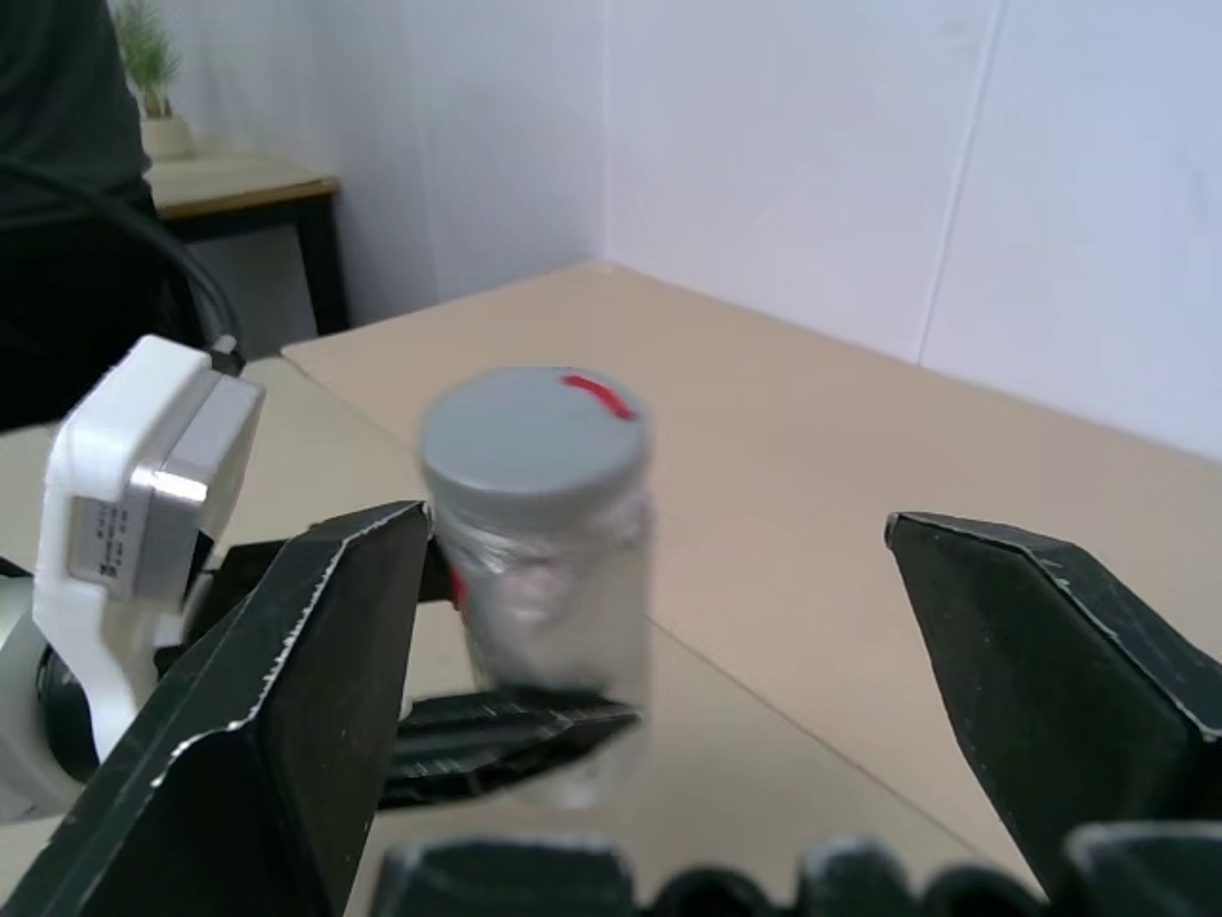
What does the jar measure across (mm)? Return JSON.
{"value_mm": 42}
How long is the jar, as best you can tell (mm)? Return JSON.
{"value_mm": 69}
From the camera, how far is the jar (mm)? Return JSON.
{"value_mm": 147}
